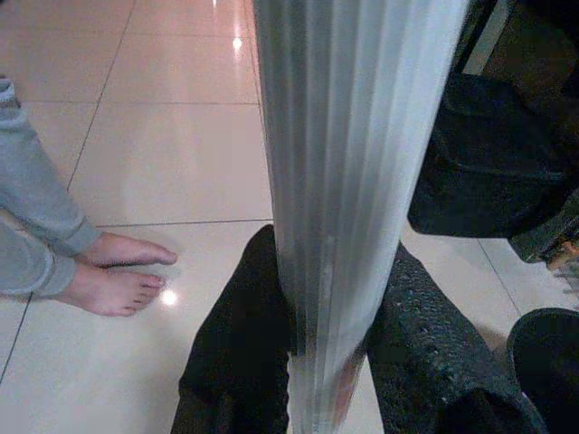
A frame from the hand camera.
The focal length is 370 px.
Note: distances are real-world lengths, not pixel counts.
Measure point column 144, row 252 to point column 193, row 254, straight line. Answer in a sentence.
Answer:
They're about 0.119 metres apart.
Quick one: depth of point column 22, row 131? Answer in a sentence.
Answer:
I'd estimate 0.647 metres.
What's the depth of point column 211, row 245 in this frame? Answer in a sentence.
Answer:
It's 0.925 metres away.
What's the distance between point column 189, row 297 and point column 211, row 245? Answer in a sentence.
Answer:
I'd say 0.147 metres.
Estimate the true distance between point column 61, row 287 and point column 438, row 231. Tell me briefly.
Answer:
approx 0.918 metres
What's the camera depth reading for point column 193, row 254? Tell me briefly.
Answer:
Roughly 0.905 metres from the viewpoint.
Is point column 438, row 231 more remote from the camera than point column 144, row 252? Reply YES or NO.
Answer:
YES
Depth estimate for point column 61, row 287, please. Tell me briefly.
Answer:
Close to 0.724 metres.
